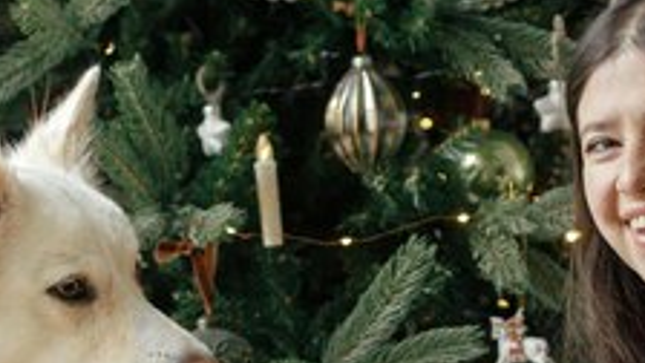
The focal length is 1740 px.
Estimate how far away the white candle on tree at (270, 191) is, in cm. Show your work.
Endpoints: (262, 133), (273, 248)
True span ≈ 14.5 cm
Apparent span = √((273 − 262)² + (248 − 133)²) = 116 px
Depth = focal length × true span / apparent span = 1740 × 14.5 / 116 = 217.5 cm
